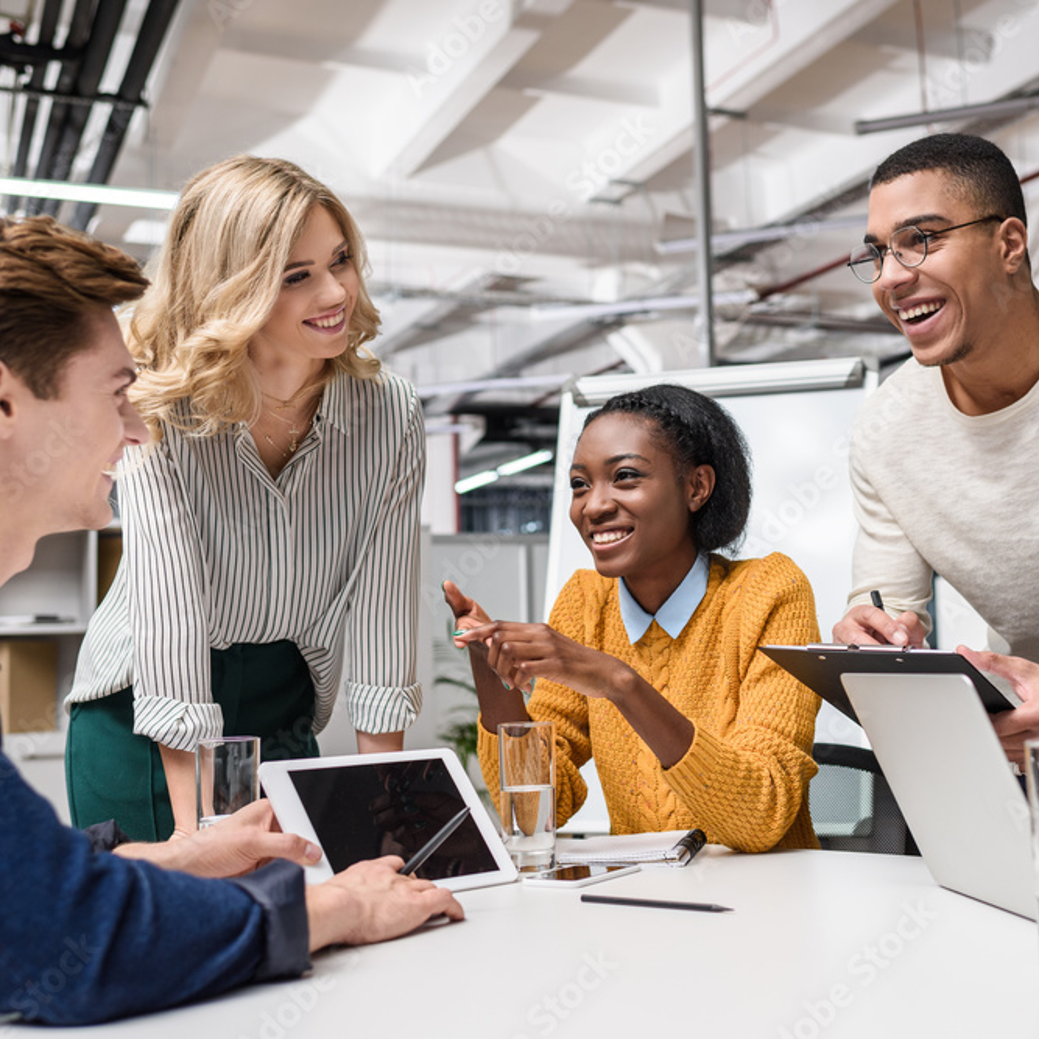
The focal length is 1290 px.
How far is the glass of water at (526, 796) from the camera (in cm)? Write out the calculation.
Opposite edges: (524, 722), (527, 872)
True span across the line of sight ≈ 18.3 cm
Span in the image = √((527 − 524)² + (872 − 722)²) = 150 px
Distance from the camera = focal length × true span ÷ span in the image = 1290 × 18.3 ÷ 150 = 157.4 cm
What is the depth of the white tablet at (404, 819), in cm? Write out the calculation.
Opposite edges: (262, 764), (517, 877)
True span across the line of sight ≈ 32.3 cm
Span in the image = √((517 − 262)² + (877 − 764)²) = 279 px
Distance from the camera = focal length × true span ÷ span in the image = 1290 × 32.3 ÷ 279 = 149.3 cm
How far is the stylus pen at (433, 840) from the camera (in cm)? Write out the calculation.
Opposite edges: (469, 808), (402, 875)
True span across the line of sight ≈ 10.9 cm
Span in the image = √((469 − 402)² + (875 − 808)²) = 95 px
Distance from the camera = focal length × true span ÷ span in the image = 1290 × 10.9 ÷ 95 = 148.0 cm
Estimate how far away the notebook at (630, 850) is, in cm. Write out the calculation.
Opposite edges: (555, 857), (703, 846)
True span across the line of sight ≈ 19.6 cm
Span in the image = √((703 − 555)² + (857 − 846)²) = 148 px
Distance from the camera = focal length × true span ÷ span in the image = 1290 × 19.6 ÷ 148 = 170.8 cm
